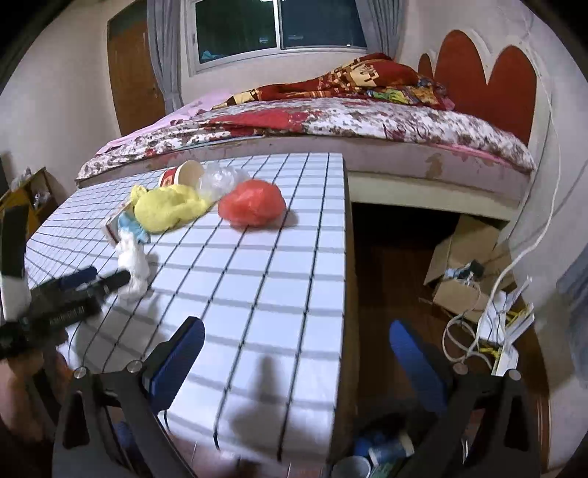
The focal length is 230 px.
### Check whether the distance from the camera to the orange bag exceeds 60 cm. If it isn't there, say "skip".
no

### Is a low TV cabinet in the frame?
no

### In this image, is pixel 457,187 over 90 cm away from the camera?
no

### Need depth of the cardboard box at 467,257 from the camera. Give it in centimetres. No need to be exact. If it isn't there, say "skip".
71 cm

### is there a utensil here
no

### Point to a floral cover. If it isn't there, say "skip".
331,121

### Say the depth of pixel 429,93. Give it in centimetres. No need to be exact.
87 cm

